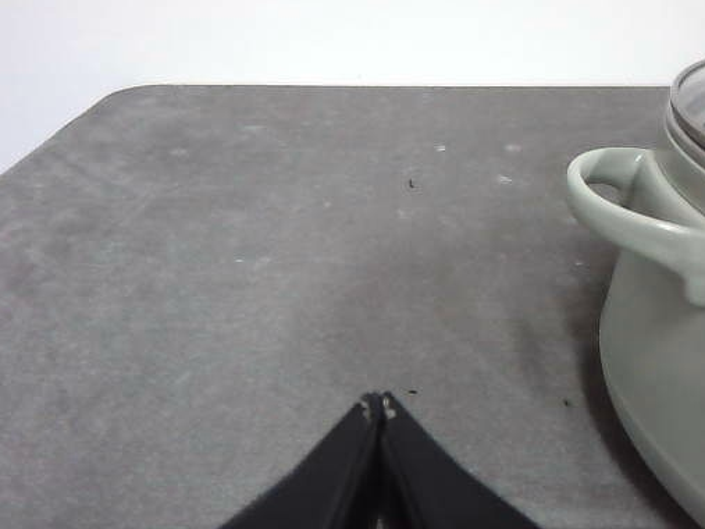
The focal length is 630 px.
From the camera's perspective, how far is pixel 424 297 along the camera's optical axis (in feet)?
1.24

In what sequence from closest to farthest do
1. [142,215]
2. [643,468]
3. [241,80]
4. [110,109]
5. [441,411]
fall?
1. [643,468]
2. [441,411]
3. [142,215]
4. [110,109]
5. [241,80]

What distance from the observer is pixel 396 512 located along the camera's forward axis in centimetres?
9.8

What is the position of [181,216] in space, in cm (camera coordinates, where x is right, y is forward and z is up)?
(-12.7, 47.7, 3.5)

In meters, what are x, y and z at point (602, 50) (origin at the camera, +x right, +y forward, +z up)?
(0.295, 0.744, 0.251)

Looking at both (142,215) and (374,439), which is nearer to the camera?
(374,439)

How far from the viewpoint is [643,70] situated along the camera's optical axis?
75.6 cm

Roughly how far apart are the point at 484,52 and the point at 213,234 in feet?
1.48

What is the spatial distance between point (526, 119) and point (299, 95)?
0.844 ft

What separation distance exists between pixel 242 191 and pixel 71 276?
152 millimetres

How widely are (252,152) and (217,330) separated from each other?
0.884 feet

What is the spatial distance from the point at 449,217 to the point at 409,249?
0.06 m

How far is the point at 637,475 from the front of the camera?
0.858ft

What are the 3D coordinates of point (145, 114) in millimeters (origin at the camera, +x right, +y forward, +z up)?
(-219, 688, 158)

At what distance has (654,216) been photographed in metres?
0.21

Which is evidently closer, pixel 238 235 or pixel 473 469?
pixel 473 469

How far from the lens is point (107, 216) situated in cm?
48.0

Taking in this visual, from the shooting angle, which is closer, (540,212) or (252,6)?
(540,212)

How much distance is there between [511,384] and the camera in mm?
312

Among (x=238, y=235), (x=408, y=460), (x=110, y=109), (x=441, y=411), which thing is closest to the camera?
(x=408, y=460)

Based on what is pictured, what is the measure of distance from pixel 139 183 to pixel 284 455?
1.078 ft

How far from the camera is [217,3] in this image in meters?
0.73

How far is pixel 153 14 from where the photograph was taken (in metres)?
0.74
